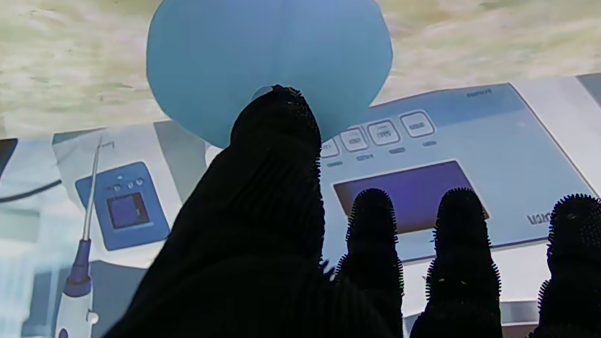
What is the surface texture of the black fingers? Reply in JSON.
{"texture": "ridged"}
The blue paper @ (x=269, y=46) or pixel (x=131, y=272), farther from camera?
I think pixel (x=131, y=272).
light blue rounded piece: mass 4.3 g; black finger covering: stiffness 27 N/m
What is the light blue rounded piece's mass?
4.3 g
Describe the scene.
Black ridged fingers reach over a picture of blue and white devices with screens and buttons. One finger is against a rounded light blue piece near the top. A mottled beige and greenish surface lies along the top edge.
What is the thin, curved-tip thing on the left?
A handheld tool with a thin metal tip
